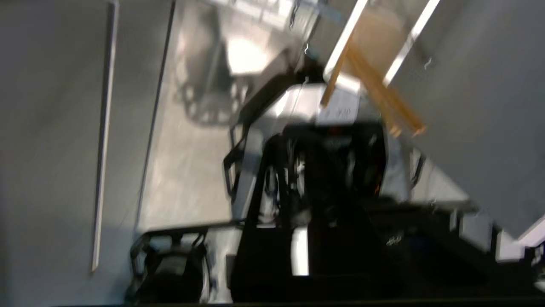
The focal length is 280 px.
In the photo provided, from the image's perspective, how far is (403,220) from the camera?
15.90 inches

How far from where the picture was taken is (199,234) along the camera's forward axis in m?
0.453

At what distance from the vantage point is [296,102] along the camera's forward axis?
1.981 feet

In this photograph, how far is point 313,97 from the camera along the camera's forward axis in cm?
59.7

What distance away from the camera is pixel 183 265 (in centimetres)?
42.0

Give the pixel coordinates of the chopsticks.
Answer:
(374,92)

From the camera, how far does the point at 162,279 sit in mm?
405

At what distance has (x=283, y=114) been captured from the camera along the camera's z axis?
62.3 cm
